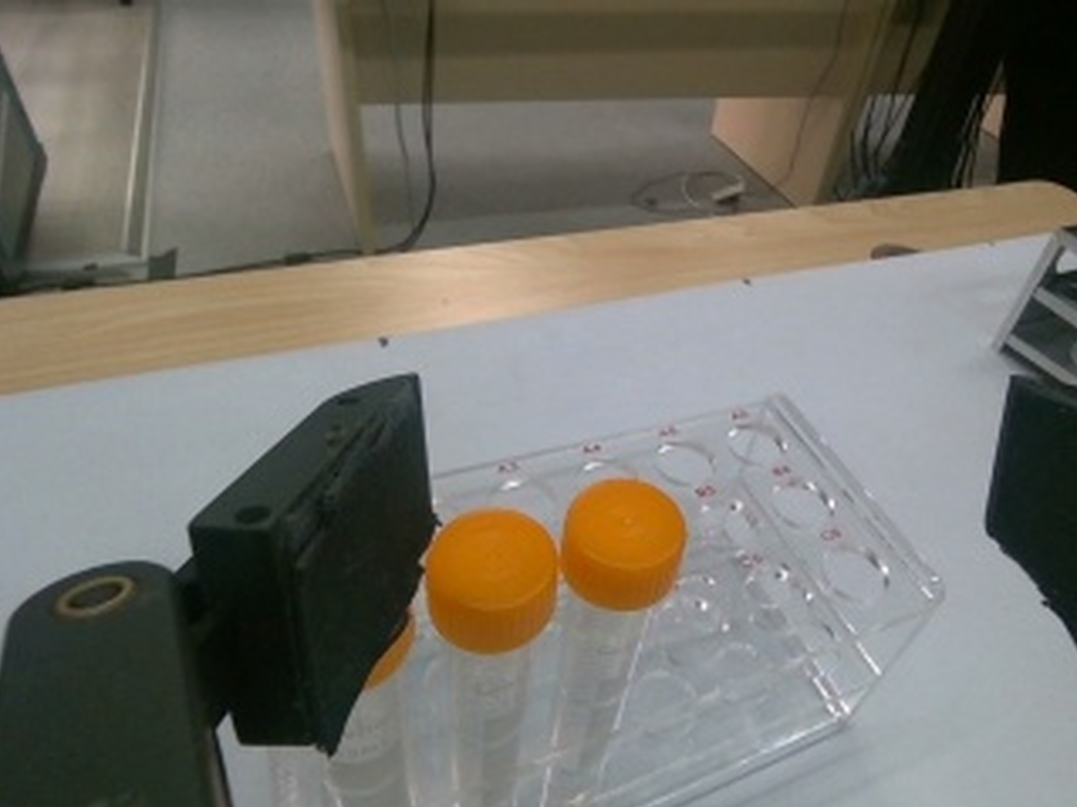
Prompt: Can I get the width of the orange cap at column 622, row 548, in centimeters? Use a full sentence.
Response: In reality, the orange cap at column 622, row 548 is 1.9 centimeters wide.

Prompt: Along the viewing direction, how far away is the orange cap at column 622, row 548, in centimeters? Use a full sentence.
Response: Relative to the camera, the orange cap at column 622, row 548 sits at a depth of 11.9 centimeters.

